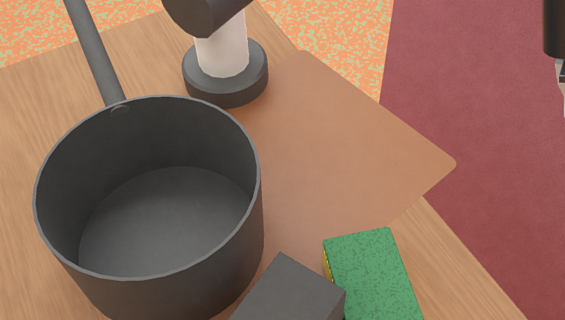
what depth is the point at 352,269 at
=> 0.544 metres.
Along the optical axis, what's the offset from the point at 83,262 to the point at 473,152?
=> 0.474 metres farther.
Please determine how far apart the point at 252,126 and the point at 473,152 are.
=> 0.531 metres or so.
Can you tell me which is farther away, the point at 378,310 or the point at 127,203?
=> My answer is the point at 127,203.
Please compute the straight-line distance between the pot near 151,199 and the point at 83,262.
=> About 0.095 metres.
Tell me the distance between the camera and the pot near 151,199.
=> 0.640 metres from the camera.
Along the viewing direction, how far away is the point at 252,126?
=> It's 0.704 metres away.
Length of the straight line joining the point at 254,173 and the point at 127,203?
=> About 0.160 metres apart.
